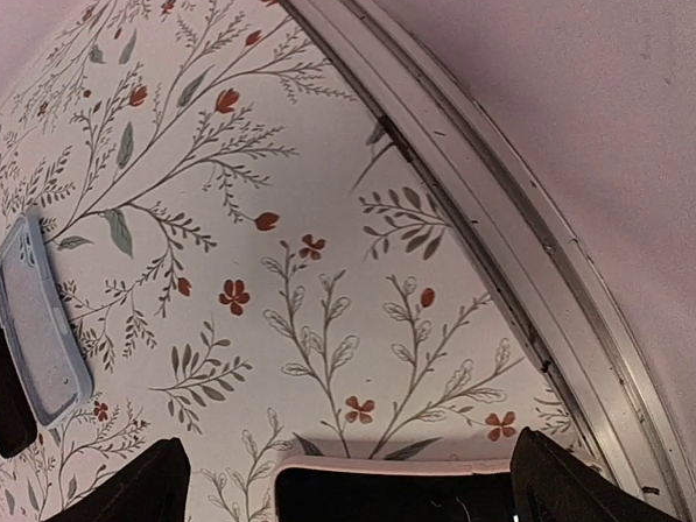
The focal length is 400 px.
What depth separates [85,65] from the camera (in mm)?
237

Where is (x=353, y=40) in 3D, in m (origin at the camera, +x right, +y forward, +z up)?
(0.003, 0.184, 0.114)

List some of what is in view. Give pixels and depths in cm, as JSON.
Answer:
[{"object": "pale pink case", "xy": [394, 506], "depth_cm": 14.6}, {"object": "metal frame rail", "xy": [493, 252], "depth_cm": 16.0}]

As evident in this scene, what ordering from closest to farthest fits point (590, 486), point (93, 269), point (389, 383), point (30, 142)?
point (590, 486)
point (389, 383)
point (93, 269)
point (30, 142)

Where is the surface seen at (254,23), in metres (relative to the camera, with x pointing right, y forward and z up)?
(-0.054, 0.199, 0.138)

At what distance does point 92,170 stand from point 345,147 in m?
0.173

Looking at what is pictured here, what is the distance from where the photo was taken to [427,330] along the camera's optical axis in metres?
0.163

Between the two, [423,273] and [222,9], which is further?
[222,9]

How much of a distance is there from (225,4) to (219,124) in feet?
0.296

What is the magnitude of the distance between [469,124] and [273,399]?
0.154 meters

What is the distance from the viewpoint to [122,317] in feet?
0.665

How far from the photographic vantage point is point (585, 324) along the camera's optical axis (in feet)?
0.474

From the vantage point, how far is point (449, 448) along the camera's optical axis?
155mm

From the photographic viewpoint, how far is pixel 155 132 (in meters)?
0.208

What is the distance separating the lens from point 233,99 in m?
0.196

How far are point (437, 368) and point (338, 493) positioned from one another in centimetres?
7.0

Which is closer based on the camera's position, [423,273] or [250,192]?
[423,273]

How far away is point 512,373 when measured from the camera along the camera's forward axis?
0.152 metres
